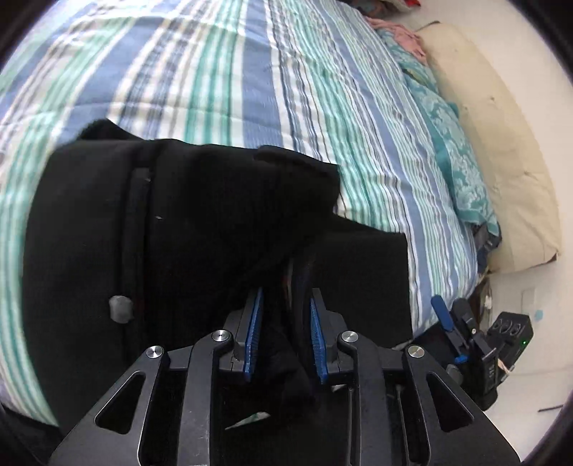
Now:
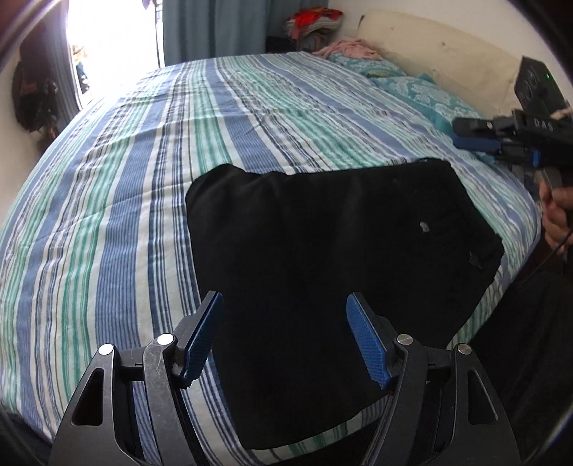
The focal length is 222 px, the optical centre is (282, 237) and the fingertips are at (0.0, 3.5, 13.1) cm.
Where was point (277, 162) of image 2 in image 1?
[278, 124]
